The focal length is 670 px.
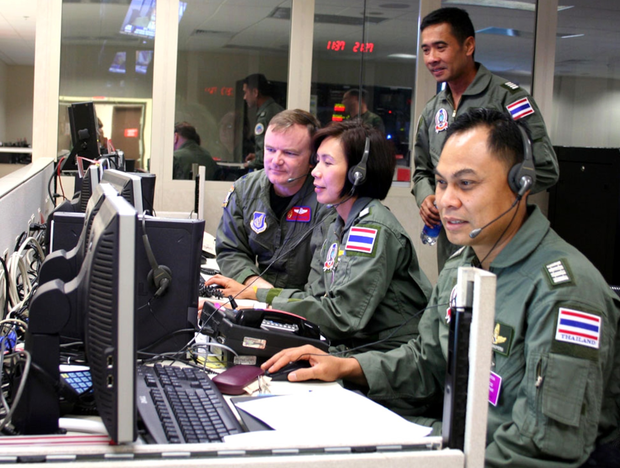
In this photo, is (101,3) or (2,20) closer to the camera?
(101,3)

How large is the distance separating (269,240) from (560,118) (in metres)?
3.80

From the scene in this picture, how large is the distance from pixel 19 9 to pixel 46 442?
8769 millimetres

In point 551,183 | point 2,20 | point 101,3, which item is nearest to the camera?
point 551,183

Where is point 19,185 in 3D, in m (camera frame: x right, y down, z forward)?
(-0.95, -0.16, 2.20)

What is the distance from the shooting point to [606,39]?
5.79 m

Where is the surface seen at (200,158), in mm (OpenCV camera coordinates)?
(-793, -550, 4858)

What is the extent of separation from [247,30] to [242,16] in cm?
16

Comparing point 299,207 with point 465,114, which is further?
point 299,207

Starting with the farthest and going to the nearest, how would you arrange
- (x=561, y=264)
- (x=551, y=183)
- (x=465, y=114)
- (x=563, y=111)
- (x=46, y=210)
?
1. (x=563, y=111)
2. (x=46, y=210)
3. (x=551, y=183)
4. (x=465, y=114)
5. (x=561, y=264)

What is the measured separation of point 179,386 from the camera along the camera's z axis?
1199 mm

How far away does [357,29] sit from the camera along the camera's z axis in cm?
508

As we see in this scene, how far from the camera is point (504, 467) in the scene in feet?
3.40

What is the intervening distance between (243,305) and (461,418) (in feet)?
4.19

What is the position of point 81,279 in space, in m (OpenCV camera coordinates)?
(-0.29, 0.06, 0.85)

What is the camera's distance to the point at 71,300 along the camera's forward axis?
2.82 ft

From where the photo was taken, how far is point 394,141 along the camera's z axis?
523 centimetres

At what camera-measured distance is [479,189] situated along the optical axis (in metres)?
1.26

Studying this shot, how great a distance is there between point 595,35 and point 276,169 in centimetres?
444

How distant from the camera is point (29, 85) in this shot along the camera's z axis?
1489 centimetres

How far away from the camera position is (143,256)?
1479mm

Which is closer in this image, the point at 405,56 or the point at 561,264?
the point at 561,264

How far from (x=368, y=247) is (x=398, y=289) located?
5.5 inches
